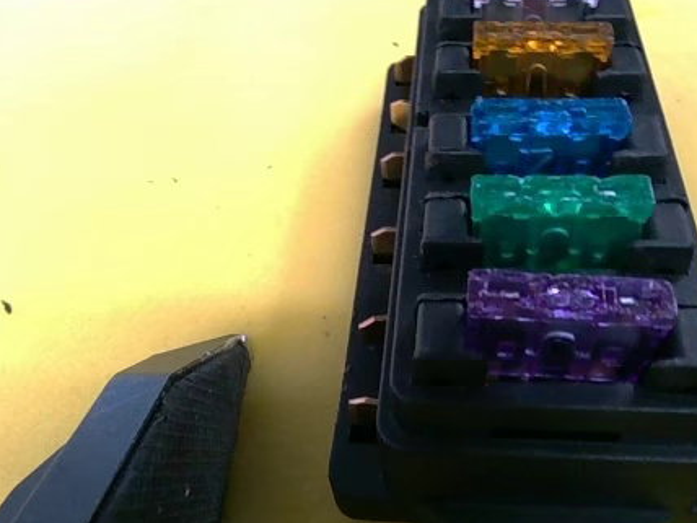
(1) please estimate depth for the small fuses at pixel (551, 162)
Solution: Looks like 9.6 centimetres.
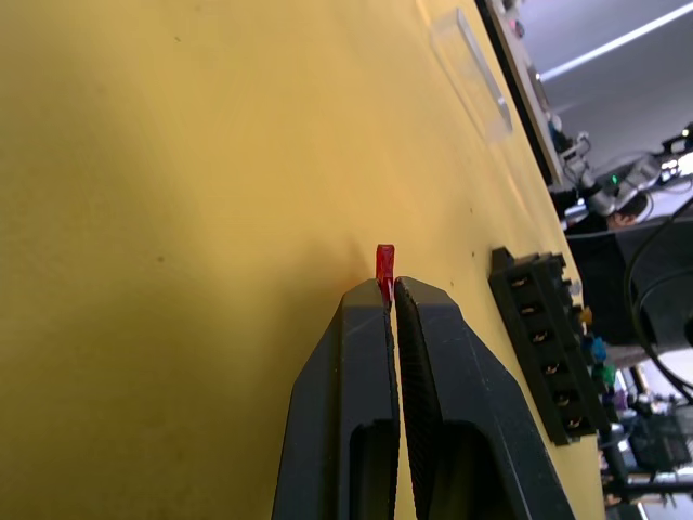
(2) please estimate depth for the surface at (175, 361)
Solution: Looks like 6.9 centimetres.
